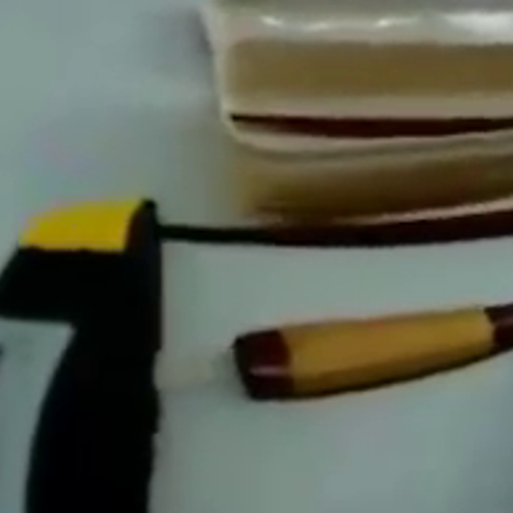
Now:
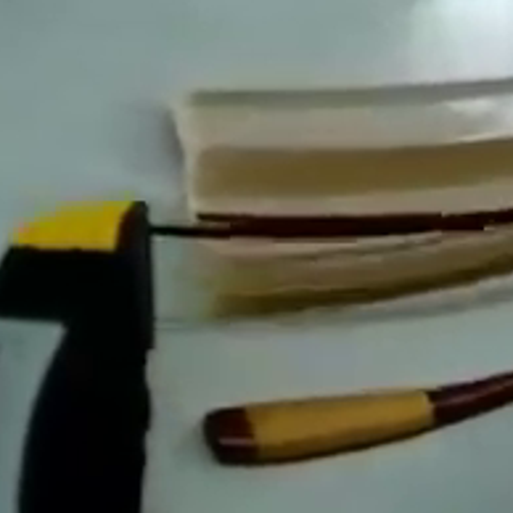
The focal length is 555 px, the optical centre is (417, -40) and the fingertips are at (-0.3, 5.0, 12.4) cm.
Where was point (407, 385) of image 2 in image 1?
[455, 301]
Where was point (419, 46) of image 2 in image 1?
out of view
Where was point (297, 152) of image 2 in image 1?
[332, 51]
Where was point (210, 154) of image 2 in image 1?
[241, 52]
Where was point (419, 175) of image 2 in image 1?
[458, 79]
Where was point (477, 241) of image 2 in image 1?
out of view
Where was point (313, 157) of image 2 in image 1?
[348, 57]
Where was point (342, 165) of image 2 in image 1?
[385, 63]
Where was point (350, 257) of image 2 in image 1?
[388, 157]
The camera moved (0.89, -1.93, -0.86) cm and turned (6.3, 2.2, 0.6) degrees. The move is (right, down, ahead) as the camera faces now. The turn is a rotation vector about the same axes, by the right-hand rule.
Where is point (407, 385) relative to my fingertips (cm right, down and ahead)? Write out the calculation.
In image 1: (455, 301)
Lens distortion: too large to triangulate
Depth by eye ≈ 11.9 cm
Right of the camera ≈ -0.3 cm
Down from the camera ≈ 11.7 cm
From the fingertips = (right, down, depth) − fingertips = (-0.3, 11.7, 11.9) − (-0.3, 5.0, 12.4) = (0.0, 6.7, -0.5) cm
Is that point where the fingertips would close? no
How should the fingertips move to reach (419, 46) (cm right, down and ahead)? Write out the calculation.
In image 1: out of view, so can't triangulate
Depth by eye ≈ 37.6 cm
Right of the camera = (x − centre x) × depth ÷ focal length = (419 − 417) × 37.6 ÷ 555 = 0.1 cm
Down from the camera = (y − centre y) × depth ÷ focal length = (46 − (-40)) × 37.6 ÷ 555 = 5.8 cm
From the fingertips = (right, down, depth) − fingertips = (0.1, 5.8, 37.6) − (-0.3, 5.0, 12.4) = (0.4, 0.8, 25.2) cm
Is that point where the fingertips would close? no
